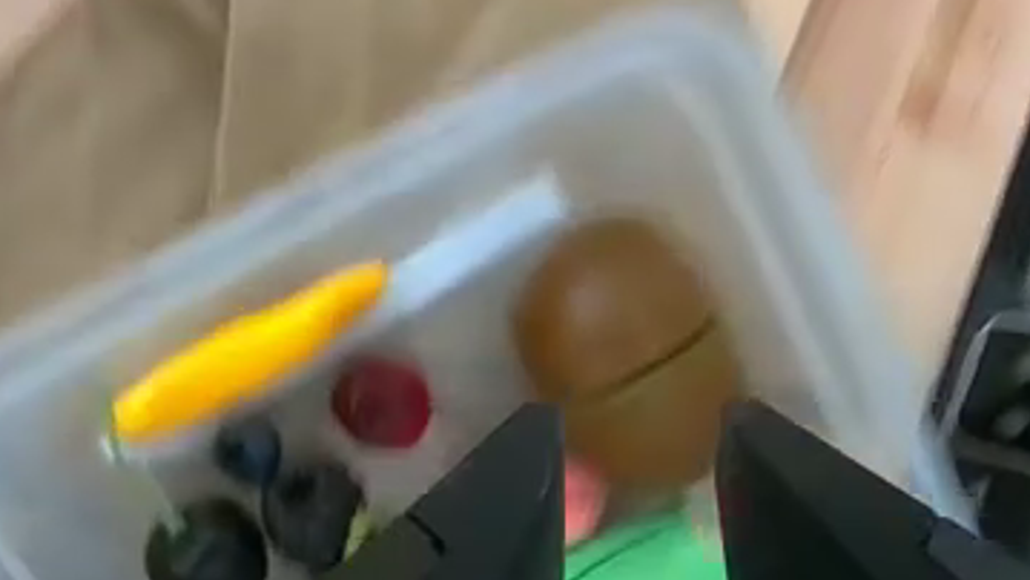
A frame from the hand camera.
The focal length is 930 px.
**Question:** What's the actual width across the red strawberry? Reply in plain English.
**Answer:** Edge to edge, the red strawberry spans 24 mm.

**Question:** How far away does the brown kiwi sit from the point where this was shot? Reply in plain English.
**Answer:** The distance from the camera to the brown kiwi is 206 mm.

